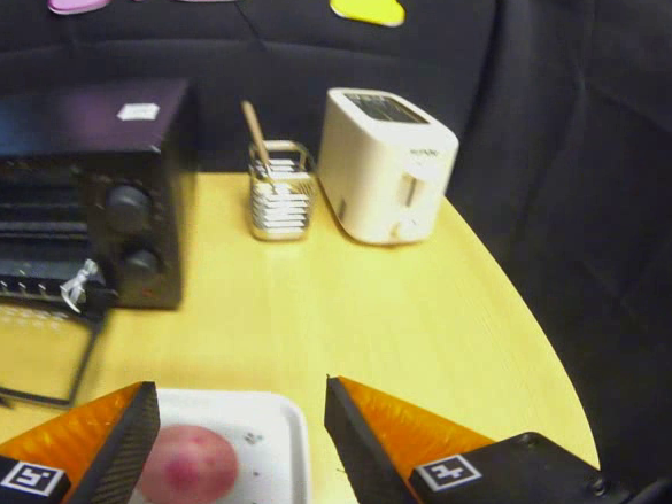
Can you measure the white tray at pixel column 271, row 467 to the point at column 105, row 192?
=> Around 27.8 centimetres, point to point.
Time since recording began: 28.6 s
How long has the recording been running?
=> The recording has been running for 28.6 seconds.
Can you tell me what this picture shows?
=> A gripper with orange and black fingers hovers over a light wooden table holding a white tray with a round pink item, a black toaster oven, a small basket-like holder and a white toaster.
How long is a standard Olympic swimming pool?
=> A standard Olympic swimming pool is 50 meters long.
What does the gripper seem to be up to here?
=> It seems to be reaching toward a white tray with a round pink item on it.
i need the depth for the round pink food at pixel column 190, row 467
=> Estimated at 21.5 centimetres.
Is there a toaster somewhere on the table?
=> Yes, there is.
